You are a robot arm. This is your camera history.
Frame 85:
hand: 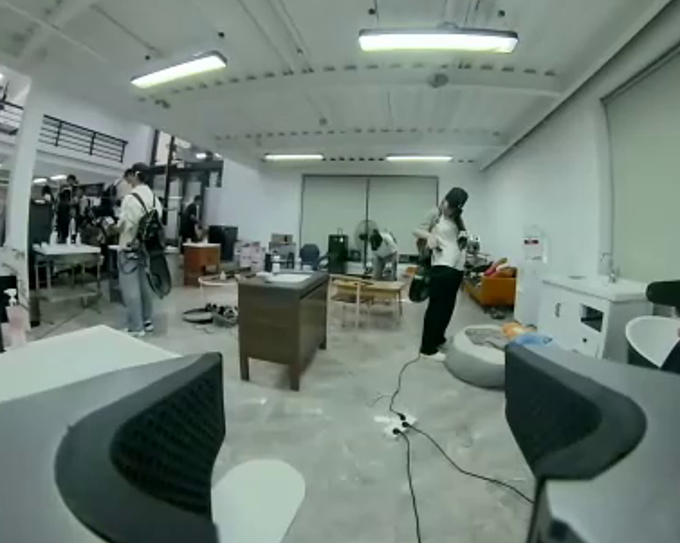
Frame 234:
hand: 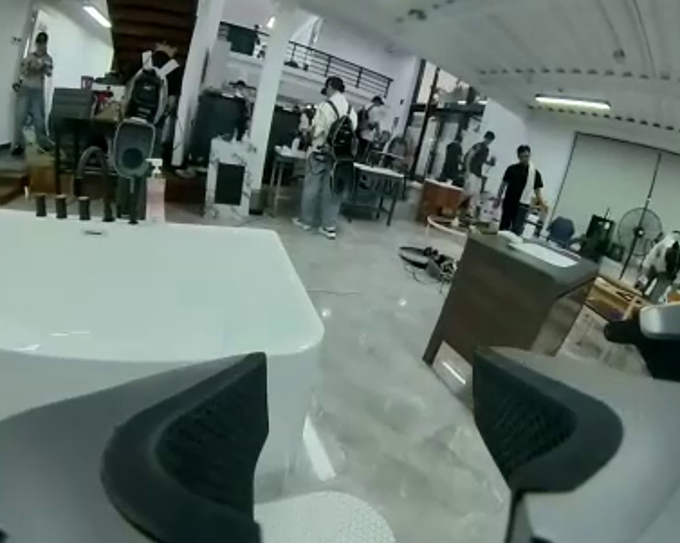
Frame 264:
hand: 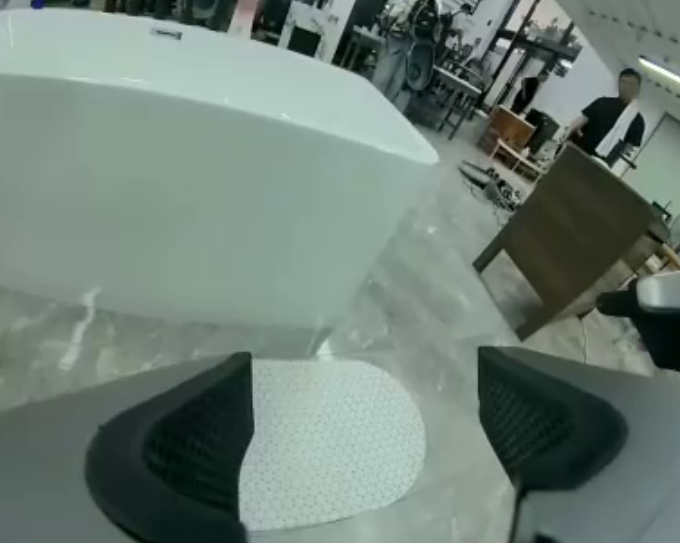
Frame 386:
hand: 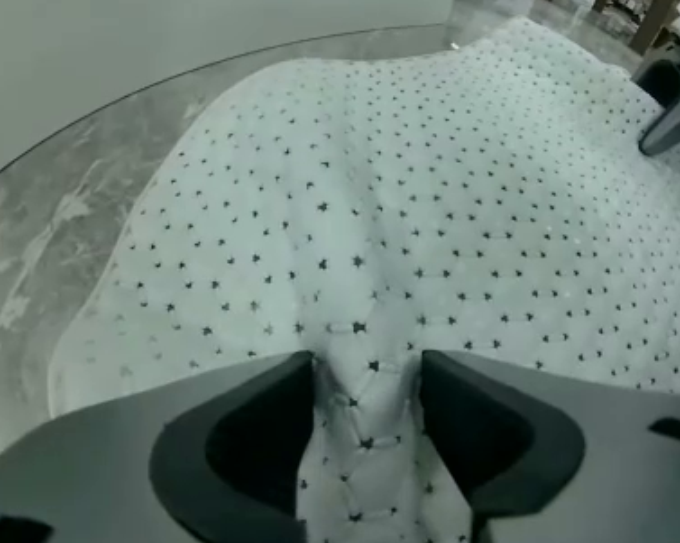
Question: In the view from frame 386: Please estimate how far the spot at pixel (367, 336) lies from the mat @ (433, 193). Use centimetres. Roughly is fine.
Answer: 9 cm

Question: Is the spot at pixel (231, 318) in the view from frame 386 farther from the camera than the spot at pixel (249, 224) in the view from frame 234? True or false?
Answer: False

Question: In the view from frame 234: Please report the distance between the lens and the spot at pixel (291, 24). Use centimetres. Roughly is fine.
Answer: 227 cm

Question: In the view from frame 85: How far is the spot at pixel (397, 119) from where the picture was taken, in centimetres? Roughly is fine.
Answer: 358 cm

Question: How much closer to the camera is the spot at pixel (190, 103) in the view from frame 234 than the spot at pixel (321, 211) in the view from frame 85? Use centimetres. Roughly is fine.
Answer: 254 cm

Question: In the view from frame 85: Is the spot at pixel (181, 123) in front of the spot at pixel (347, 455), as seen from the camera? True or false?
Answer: False

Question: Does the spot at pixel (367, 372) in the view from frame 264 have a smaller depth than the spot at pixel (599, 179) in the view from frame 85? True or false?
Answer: True

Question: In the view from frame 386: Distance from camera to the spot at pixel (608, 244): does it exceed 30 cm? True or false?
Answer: False

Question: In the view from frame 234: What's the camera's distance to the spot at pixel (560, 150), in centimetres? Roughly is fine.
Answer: 340 cm

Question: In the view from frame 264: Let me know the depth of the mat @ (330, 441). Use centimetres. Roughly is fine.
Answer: 62 cm

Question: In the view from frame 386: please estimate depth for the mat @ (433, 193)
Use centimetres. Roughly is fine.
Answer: 15 cm

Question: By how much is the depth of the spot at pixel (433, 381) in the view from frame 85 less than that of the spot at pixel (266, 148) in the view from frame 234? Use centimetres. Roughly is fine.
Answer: 88 cm

